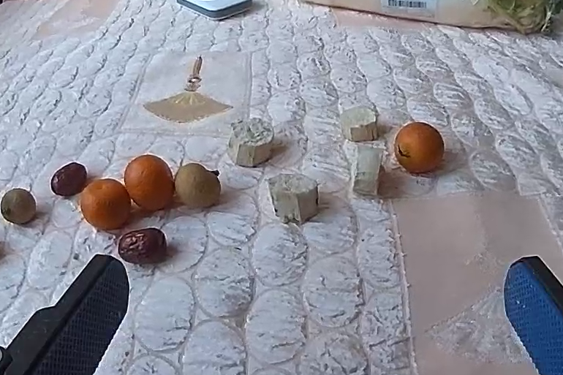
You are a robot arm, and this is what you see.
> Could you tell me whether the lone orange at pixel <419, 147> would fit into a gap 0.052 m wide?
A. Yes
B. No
A. Yes
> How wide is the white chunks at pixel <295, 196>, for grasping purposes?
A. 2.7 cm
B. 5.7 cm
A. 2.7 cm
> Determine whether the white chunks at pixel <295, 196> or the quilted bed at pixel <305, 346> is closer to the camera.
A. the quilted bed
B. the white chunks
A. the quilted bed
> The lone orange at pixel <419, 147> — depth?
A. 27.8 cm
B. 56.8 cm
A. 27.8 cm
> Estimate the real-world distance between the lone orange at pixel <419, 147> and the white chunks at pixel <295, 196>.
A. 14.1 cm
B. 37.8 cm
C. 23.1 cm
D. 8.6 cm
D. 8.6 cm
